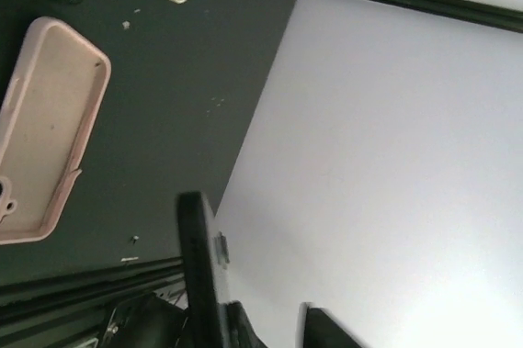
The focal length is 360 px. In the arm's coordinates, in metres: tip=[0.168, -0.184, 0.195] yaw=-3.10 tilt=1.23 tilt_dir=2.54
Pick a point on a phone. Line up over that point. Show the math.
Phone: pixel (202, 288)
Going straight down, the gripper lands: left of the image
Gap right in the image ≈ 0.003 m
Gap up in the image ≈ 0.015 m
Image right, in the arm's axes = (cos(yaw), sin(yaw)) = (cos(-3.10), sin(-3.10)) = (-0.999, -0.042)
Image up, in the arm's axes = (-sin(yaw), cos(yaw)) = (0.042, -0.999)
Move = gap right × image right + gap up × image up = 0.003 × (-0.999, -0.042) + 0.015 × (0.042, -0.999) = (-0.002, -0.015) m
Target = tip + move = (0.168, -0.184) + (-0.002, -0.015) = (0.166, -0.199) m
Length of the move = √((-0.002)² + (-0.015)²) = 0.015 m
Lined up before the move (within 0.02 m)? 0.015 < 0.02, so yes
